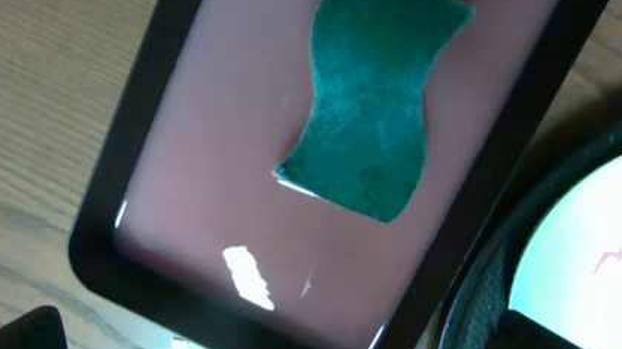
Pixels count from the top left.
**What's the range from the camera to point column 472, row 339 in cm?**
27.9 centimetres

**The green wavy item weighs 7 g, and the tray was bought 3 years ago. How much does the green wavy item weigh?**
The green wavy item weighs 7 g.

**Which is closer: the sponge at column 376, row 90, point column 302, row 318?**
the sponge at column 376, row 90

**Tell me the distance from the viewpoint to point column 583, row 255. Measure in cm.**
26.7 centimetres

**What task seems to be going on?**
The robot or gripper may be washing up, though the photo doesn't show for certain what the task is.

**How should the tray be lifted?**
Keep it level and hold it firmly by its rim, as it may have liquid in it.

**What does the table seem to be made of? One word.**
Wood.

